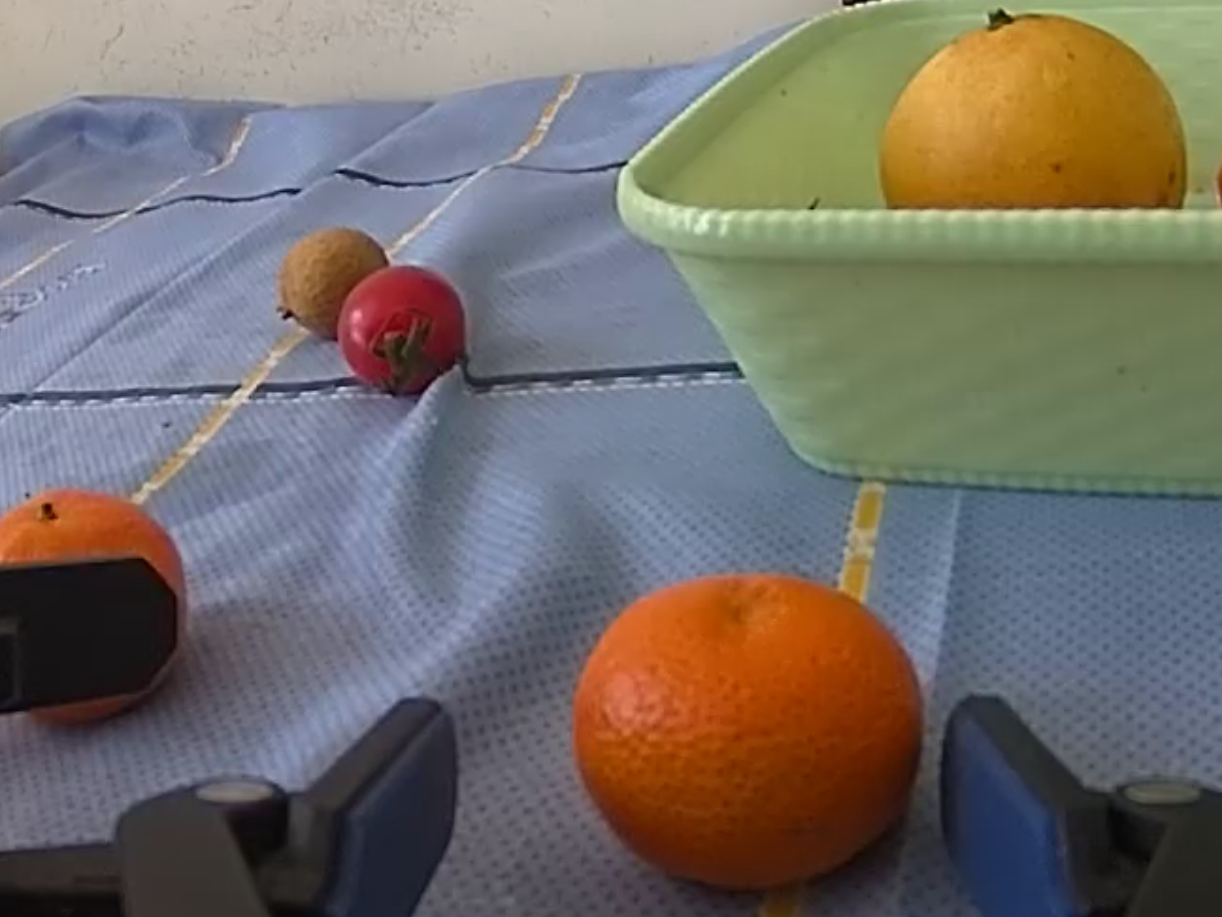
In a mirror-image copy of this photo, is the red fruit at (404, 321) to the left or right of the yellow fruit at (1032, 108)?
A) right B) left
A
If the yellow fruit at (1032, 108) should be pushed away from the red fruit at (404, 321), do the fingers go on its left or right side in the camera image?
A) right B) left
B
